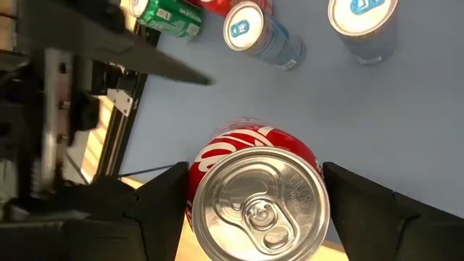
[request] How much distance separates the camera from the Coca-Cola can at 258,209? Reply in plain English.
[reply] I'd say 0.091 meters.
